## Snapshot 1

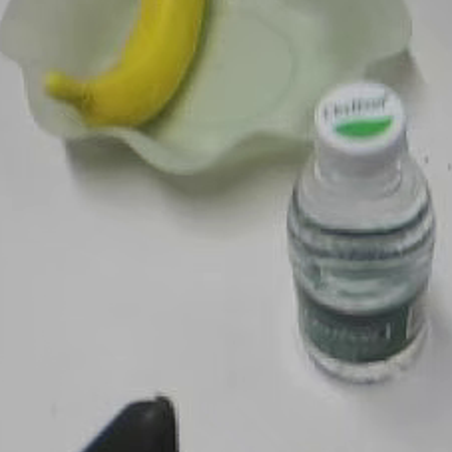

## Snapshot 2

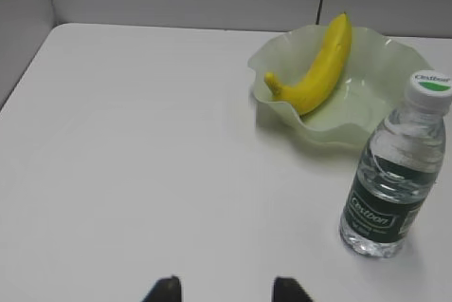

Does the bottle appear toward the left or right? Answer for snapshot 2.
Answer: Right
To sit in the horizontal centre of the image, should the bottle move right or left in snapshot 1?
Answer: Left
